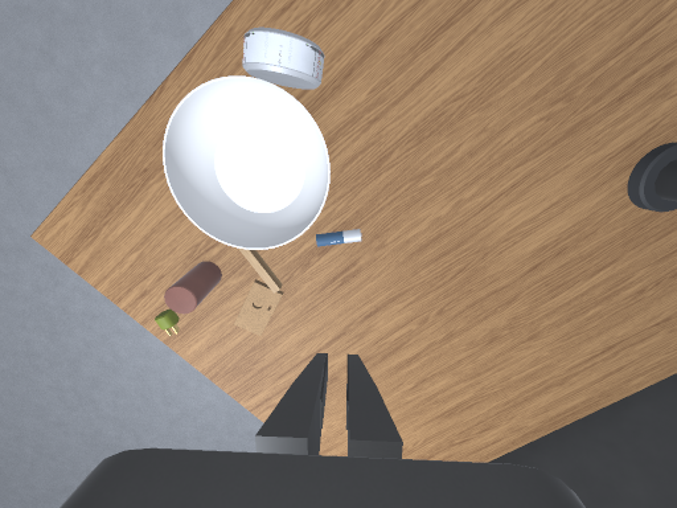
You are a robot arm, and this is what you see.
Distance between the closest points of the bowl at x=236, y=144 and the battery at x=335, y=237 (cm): 3.4 cm
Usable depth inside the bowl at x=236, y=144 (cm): 5.7 cm
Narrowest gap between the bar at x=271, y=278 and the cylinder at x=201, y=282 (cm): 5.4 cm
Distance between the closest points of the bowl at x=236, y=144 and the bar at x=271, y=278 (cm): 2.3 cm
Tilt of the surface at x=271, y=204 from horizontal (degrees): 1°
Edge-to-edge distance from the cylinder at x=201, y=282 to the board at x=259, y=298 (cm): 4.8 cm
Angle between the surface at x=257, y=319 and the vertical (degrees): 90°
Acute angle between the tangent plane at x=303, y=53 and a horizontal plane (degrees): 37°
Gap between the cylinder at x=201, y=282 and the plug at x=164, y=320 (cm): 7.0 cm
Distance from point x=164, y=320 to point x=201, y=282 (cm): 12.6 cm
